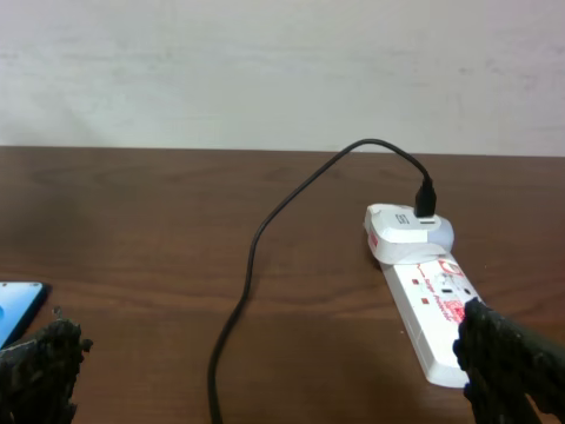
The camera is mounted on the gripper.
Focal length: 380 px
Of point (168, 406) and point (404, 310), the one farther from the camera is point (404, 310).
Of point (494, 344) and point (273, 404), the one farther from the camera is point (273, 404).
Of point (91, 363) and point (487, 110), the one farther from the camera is point (487, 110).
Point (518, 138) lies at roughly 61cm from the camera.
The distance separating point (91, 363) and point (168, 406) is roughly 7cm.
